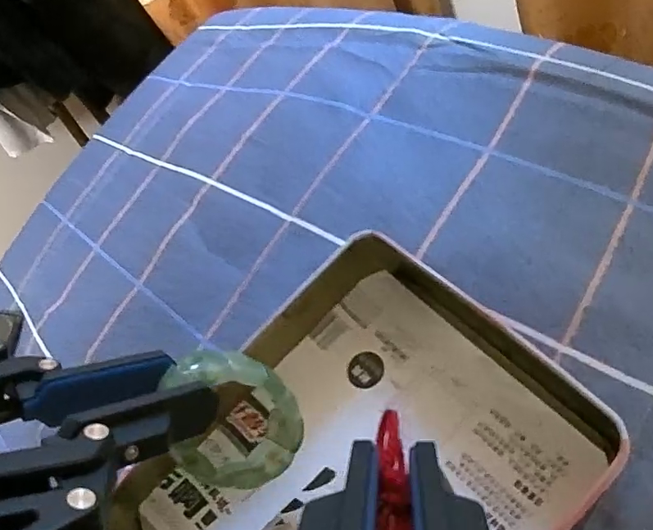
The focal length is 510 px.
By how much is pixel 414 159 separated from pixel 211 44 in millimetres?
340

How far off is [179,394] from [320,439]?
4.06 inches

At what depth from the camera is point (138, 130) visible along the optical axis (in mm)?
475

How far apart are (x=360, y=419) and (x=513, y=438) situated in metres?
0.073

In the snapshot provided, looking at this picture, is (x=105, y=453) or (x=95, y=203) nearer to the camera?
(x=105, y=453)

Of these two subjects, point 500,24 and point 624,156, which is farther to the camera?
point 500,24

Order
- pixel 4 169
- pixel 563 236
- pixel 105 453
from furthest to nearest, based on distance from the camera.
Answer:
pixel 4 169
pixel 563 236
pixel 105 453

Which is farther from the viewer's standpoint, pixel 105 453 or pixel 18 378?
pixel 18 378

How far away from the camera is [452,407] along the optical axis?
213 millimetres

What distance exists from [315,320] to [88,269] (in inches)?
9.45

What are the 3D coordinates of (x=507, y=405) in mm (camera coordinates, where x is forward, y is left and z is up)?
(201, -78, -60)

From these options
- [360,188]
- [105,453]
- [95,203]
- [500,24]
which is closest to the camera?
[105,453]

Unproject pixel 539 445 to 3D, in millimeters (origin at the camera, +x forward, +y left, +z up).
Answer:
(185, -88, -74)

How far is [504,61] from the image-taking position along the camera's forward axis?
30.9 centimetres

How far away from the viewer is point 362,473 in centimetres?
9.8

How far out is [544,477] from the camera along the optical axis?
17.8 centimetres

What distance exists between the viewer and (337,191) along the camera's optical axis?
311 mm

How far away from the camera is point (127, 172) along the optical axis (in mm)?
439

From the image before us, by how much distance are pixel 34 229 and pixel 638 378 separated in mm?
547

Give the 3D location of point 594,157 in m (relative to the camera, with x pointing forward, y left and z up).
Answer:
(0.247, -0.146, 0.064)

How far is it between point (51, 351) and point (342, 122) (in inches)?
11.23

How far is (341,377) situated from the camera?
0.800ft

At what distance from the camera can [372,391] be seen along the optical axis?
23.4 centimetres
